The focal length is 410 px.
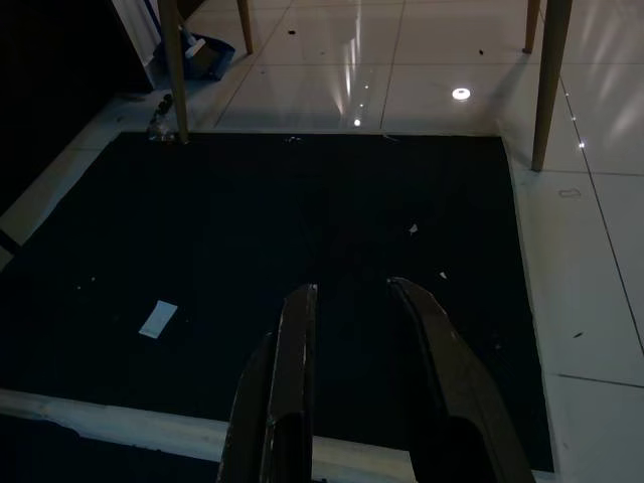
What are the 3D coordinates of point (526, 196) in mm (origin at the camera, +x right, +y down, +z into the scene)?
(500, -104, 1000)

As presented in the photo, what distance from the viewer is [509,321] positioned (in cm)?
80.3

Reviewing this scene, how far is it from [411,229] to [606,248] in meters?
0.41

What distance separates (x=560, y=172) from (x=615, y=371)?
51.7 cm

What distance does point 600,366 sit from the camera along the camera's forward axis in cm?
73.1

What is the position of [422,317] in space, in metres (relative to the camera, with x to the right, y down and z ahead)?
(0.021, 0.016, 0.085)

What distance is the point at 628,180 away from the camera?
99.4 cm

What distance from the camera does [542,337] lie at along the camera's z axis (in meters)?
0.78

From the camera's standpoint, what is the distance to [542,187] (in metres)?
1.01

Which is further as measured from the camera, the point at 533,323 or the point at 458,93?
the point at 458,93

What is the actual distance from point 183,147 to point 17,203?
0.52 metres

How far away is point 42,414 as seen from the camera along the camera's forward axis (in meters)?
0.82

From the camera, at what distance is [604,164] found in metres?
1.04

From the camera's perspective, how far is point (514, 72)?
136.0cm

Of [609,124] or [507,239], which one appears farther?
[609,124]

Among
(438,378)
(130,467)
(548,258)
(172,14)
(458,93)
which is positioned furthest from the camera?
(458,93)

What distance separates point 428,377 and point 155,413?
84.4 cm

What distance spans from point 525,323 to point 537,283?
0.335 feet

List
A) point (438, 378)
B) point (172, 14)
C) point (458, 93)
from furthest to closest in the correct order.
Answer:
point (458, 93) > point (172, 14) > point (438, 378)

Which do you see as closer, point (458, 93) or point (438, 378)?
point (438, 378)

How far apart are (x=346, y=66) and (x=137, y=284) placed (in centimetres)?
106.0

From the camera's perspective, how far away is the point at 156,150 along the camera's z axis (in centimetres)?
133.4

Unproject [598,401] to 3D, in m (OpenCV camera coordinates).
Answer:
(0.466, 0.272, 0.695)
